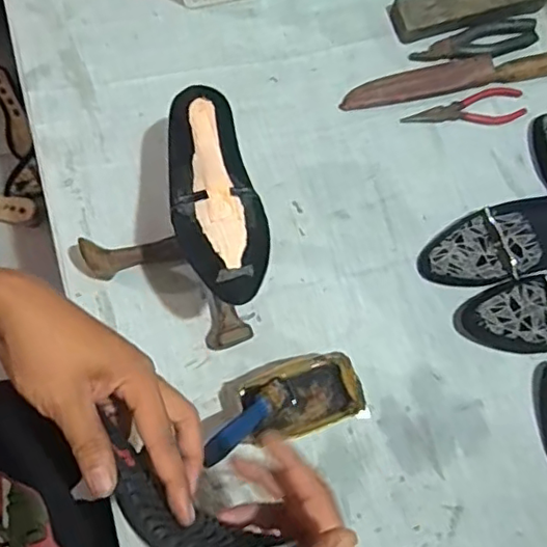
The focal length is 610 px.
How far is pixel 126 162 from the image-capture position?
2.385 feet

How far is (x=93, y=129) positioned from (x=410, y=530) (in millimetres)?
586

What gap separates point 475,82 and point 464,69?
0.073ft

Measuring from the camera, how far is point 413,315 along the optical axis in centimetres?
70.4

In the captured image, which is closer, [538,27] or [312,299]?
[312,299]

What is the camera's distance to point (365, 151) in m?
0.749

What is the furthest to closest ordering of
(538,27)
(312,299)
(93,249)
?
1. (538,27)
2. (312,299)
3. (93,249)

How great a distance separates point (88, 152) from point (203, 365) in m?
0.294

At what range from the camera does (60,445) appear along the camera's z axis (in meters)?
0.647

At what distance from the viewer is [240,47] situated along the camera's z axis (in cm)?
77.8

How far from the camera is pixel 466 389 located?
0.682 m

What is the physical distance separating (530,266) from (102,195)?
49.1cm

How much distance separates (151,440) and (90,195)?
41.9 centimetres

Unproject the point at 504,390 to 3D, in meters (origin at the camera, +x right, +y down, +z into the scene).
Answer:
(0.255, 0.129, 0.681)

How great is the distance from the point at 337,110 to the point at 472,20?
0.216m

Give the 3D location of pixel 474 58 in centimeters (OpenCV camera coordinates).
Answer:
(25.3, -27.0, 76.2)

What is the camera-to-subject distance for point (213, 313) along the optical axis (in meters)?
0.692

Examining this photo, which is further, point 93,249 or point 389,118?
point 389,118

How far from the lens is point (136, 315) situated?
69.0 centimetres

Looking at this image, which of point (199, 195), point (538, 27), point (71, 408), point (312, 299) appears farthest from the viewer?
point (538, 27)

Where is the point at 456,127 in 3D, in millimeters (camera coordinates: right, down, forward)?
(229, -184, 763)

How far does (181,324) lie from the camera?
689 mm

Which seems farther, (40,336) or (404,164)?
(404,164)
